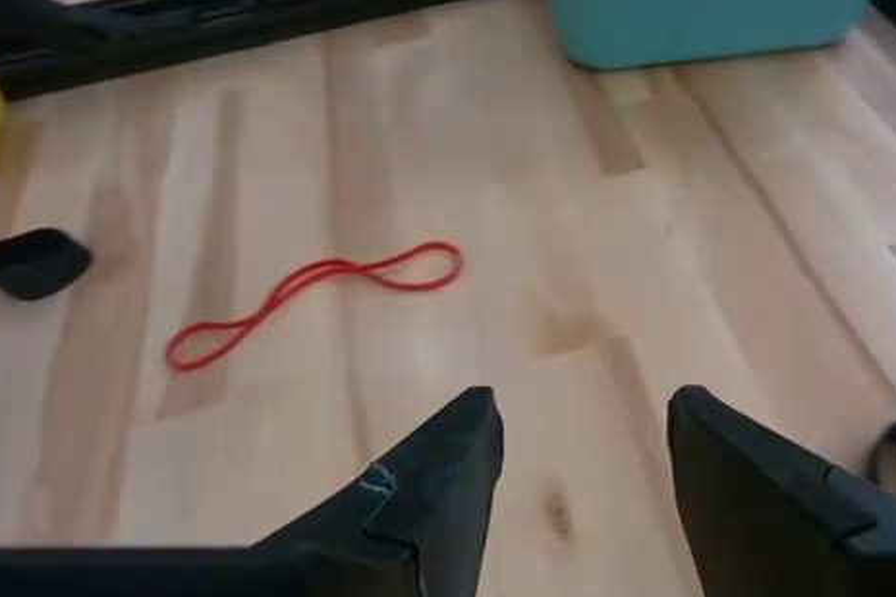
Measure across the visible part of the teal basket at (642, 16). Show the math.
True size ≈ 17.5 cm
Edge pixels: (555, 18), (860, 18)
Size in the image = 860 - 555 = 305 px
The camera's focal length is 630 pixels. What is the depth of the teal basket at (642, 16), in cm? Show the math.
Distance = focal length * true size / size in the image = 630 * 17.5 / 305 = 36.1 cm
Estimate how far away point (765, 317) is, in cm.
27.5
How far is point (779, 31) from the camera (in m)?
0.360
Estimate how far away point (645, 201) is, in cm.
32.0
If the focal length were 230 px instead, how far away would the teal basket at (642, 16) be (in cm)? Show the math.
Distance = focal length * true size / size in the image = 230 * 17.5 / 305 = 13.2 cm
